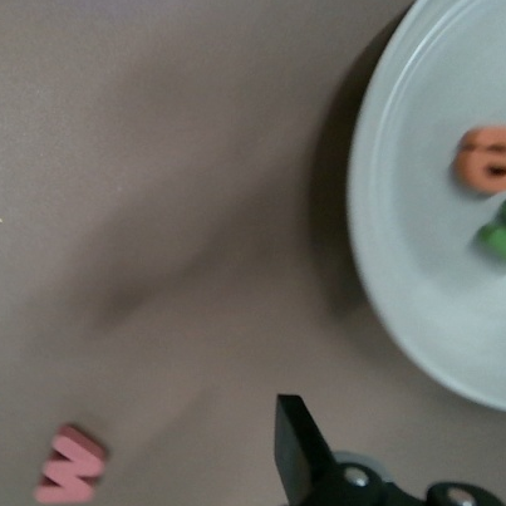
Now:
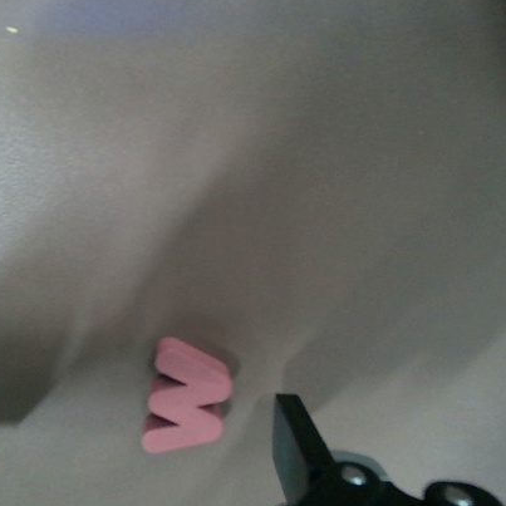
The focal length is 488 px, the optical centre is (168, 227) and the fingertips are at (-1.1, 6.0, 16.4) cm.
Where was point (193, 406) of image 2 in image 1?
[75, 476]
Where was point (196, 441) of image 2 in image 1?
[74, 500]
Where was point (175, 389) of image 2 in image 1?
[63, 463]
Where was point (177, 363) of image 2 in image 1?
[67, 446]
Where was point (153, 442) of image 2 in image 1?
[43, 496]
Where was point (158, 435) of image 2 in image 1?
[48, 491]
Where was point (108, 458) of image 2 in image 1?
[11, 502]
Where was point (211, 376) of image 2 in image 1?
[90, 458]
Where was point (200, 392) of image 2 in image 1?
[81, 467]
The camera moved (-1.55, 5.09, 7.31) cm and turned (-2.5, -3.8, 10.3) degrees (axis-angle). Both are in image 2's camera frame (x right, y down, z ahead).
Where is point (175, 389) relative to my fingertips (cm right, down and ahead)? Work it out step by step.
In image 1: (63, 463)
Lens distortion: small
With the camera's turn undone = (63, 463) rotated by (2.5, 3.8, -10.3) degrees = (139, 447)
Shift in y = 447 - 389 = 58 px
Pixels from centre = 447 - 227 = 220 px
Depth = (focal length · move down - pixels from centre · move ahead) / shift = (488 · 5.09 - 220 · 7.31) / 58 = (2483.92 - 1608.2) / 58 = 875.72 / 58 = 15.1 cm
Right of the camera = (x - centre x) · depth / focal length = (175 - 168) · 15.1 / 488 = 0.2 cm
Down from the camera = (y - centre y) · depth / focal length = (389 - 227) · 15.1 / 488 = 5.0 cm
From the fingertips = (right, down, depth) - fingertips = (0.2, 5.0, 15.1) - (-1.1, 6.0, 16.4) = (1.3, -1.0, -1.3) cm
Between the fingers? maybe
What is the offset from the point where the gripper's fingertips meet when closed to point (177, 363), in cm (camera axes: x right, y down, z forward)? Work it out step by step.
In image 1: (67, 446)
Lens distortion: small
With the camera's turn undone = (67, 446) rotated by (2.5, 3.8, -10.3) degrees = (139, 430)
Shift in y = 430 - 363 = 67 px
Pixels from centre = 430 - 227 = 203 px
Depth = (focal length · move down - pixels from centre · move ahead) / shift = (488 · 5.09 - 203 · 7.31) / 67 = (2483.92 - 1483.93) / 67 = 999.99 / 67 = 14.9 cm
Right of the camera = (x - centre x) · depth / focal length = (177 - 168) · 14.9 / 488 = 0.3 cm
Down from the camera = (y - centre y) · depth / focal length = (363 - 227) · 14.9 / 488 = 4.2 cm
From the fingertips = (right, down, depth) - fingertips = (0.3, 4.2, 14.9) - (-1.1, 6.0, 16.4) = (1.4, -1.8, -1.5) cm
Between the fingers? no
